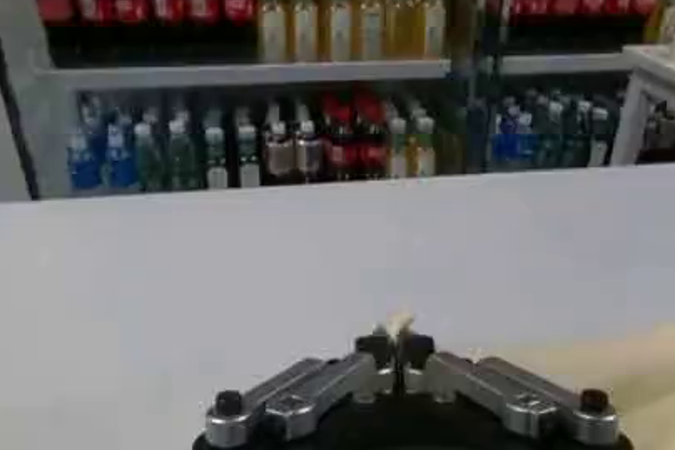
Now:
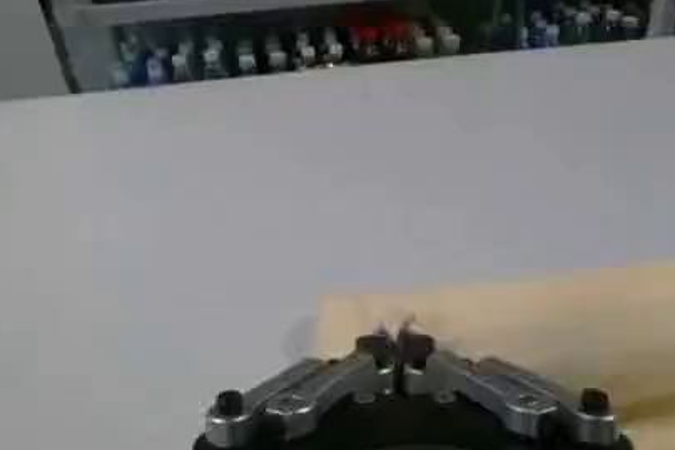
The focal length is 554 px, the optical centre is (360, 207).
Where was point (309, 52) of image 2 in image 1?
[280, 128]
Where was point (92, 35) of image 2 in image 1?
[51, 97]
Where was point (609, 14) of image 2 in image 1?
[580, 105]
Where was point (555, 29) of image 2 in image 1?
[528, 116]
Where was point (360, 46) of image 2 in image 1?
[332, 123]
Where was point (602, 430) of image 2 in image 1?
on the gripper
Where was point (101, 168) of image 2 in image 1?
[17, 316]
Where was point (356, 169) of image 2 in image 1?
[320, 336]
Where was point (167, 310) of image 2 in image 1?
out of view
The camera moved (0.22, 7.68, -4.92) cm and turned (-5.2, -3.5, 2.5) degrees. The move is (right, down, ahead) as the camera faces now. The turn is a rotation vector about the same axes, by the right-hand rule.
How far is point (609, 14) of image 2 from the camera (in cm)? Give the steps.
Same point in image 1: (580, 105)
Lens distortion: small
With the camera's turn undone = (580, 105) rotated by (5.2, 3.5, -2.5) degrees = (620, 38)
Shift in y = 38 - 14 = 24 px
Pixels from centre = 38 - 207 = -169 px
Depth = (focal length * move down - pixels from centre * move ahead) / shift = (554 * 7.68 - (-169) * (-4.92)) / 24 = (4254.72 - 831.48) / 24 = 3423.24 / 24 = 142.6 cm
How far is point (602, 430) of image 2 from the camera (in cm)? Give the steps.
Same point in image 1: it moves with the camera, so can't triangulate
Depth by eye: about 12.8 cm
